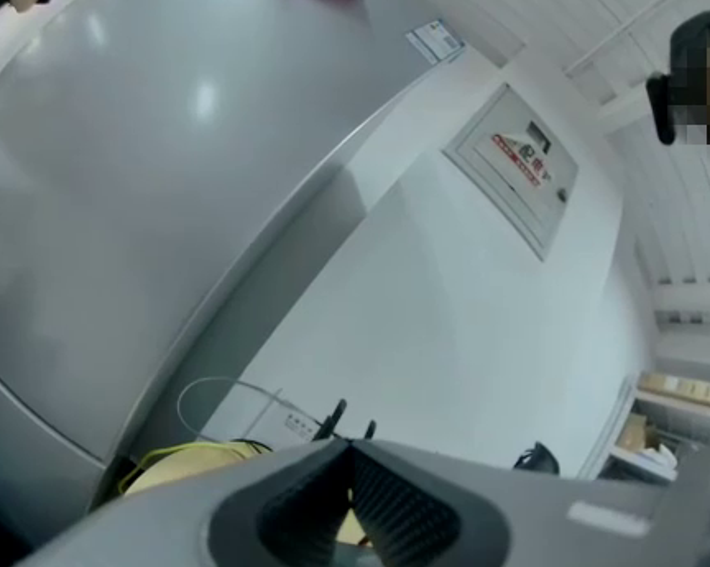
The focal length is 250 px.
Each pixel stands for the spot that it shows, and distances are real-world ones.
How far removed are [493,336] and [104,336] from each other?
2.523ft

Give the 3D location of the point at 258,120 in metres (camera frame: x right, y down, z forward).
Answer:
(-0.092, -0.166, 0.220)

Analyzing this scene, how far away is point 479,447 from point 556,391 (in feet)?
1.136

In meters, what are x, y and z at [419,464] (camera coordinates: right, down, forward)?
(0.024, 0.063, 0.072)

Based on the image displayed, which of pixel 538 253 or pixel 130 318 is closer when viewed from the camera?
pixel 130 318

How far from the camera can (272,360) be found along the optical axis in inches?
19.70

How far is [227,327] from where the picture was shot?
2.104ft

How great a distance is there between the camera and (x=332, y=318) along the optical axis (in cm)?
53.7

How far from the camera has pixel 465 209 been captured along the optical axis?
24.73 inches

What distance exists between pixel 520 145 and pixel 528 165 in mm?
71

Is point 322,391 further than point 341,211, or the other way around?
point 341,211

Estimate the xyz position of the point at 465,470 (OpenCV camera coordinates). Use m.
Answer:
(0.039, 0.061, 0.066)

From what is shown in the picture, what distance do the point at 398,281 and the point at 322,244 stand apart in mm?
276

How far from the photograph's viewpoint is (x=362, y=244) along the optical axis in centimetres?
56.6

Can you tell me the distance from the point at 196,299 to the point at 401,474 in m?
0.222

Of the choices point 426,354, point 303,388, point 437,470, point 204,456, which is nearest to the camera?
point 437,470

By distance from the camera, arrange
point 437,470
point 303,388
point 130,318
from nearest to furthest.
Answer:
point 437,470 → point 130,318 → point 303,388

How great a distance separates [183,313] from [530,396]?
88.6cm

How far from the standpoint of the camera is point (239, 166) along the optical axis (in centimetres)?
21.6

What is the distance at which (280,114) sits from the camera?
0.227 m

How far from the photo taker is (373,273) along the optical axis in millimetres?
564

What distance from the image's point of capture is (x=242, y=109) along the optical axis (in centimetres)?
21.2

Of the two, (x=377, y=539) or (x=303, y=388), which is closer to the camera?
(x=377, y=539)
